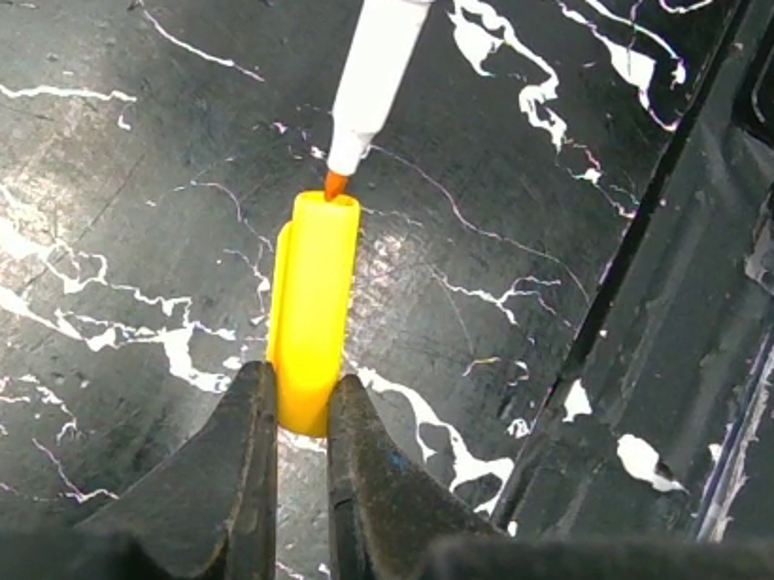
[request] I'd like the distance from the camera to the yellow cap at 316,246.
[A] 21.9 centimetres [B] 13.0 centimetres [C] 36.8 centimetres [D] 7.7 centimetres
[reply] [B]
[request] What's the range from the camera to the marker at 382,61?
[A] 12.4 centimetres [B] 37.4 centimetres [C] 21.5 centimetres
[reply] [A]
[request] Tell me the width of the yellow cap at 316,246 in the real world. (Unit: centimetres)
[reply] 1.2 centimetres
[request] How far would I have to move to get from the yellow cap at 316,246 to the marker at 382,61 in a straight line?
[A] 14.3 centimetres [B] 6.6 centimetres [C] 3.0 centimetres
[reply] [C]
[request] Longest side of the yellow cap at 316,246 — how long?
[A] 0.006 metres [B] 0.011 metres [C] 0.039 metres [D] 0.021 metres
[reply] [C]
